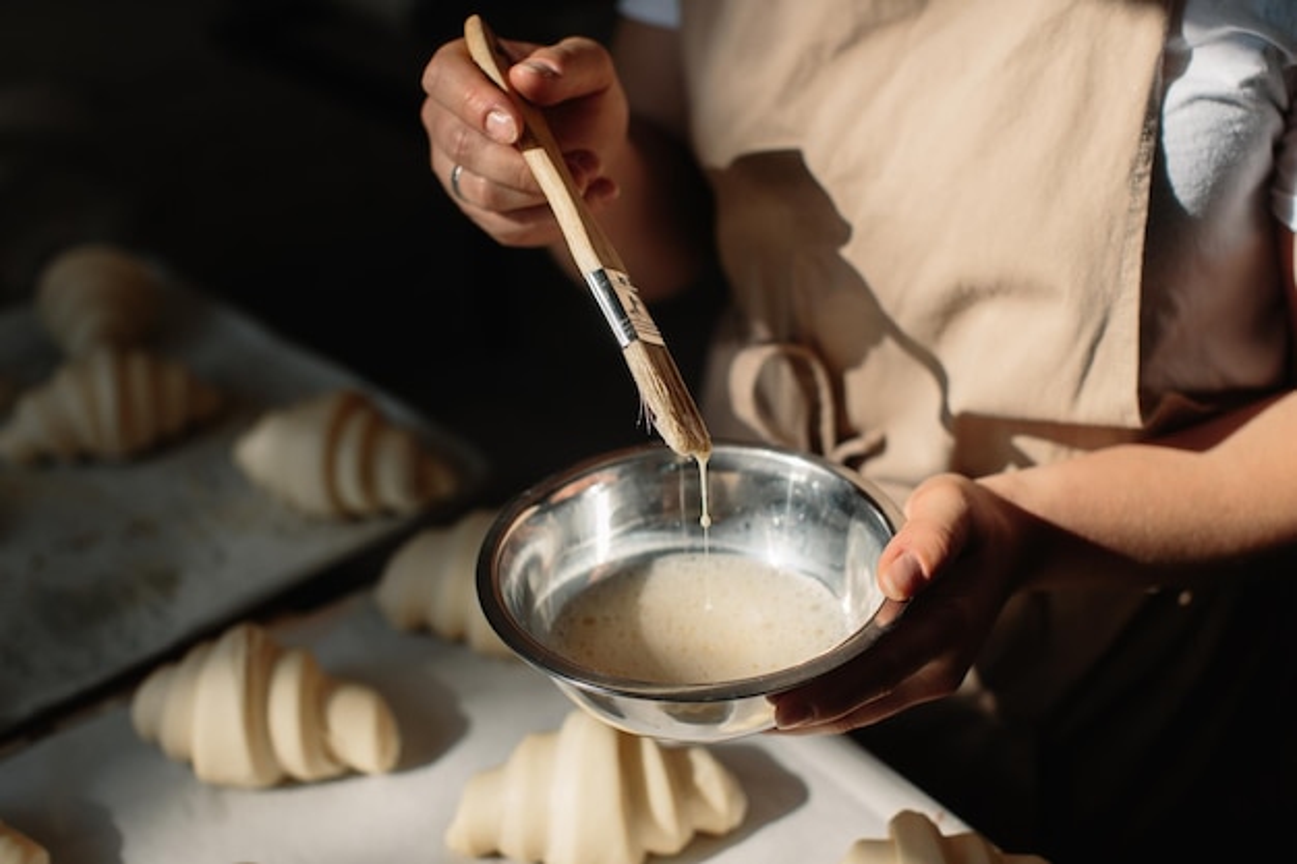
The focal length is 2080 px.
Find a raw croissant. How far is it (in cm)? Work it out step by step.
Position in the image: (262, 713)
Edges: (135, 695), (398, 736)
Size in the image = √((398 − 135)² + (736 − 695)²) = 266 px
Actual size ≈ 12.7 cm
Depth = focal length × actual size ÷ size in the image = 2080 × 12.7 ÷ 266 = 99.3 cm
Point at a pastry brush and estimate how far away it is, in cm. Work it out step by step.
Position in the image: (601, 264)
Edges: (473, 15), (701, 458)
Size in the image = √((701 − 473)² + (458 − 15)²) = 498 px
Actual size ≈ 20.3 cm
Depth = focal length × actual size ÷ size in the image = 2080 × 20.3 ÷ 498 = 84.8 cm
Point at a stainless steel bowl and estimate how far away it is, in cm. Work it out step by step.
Position in the image: (668, 523)
Edges: (481, 589), (891, 535)
Size in the image = √((891 − 481)² + (589 − 535)²) = 414 px
Actual size ≈ 18.6 cm
Depth = focal length × actual size ÷ size in the image = 2080 × 18.6 ÷ 414 = 93.4 cm
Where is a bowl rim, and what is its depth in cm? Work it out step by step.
Position in the image: (672, 690)
Edges: (477, 587), (904, 603)
Size in the image = √((904 − 477)² + (603 − 587)²) = 427 px
Actual size ≈ 16.9 cm
Depth = focal length × actual size ÷ size in the image = 2080 × 16.9 ÷ 427 = 82.3 cm
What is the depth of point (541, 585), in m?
0.918
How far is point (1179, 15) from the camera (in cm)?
88.0
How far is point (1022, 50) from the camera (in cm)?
90.1
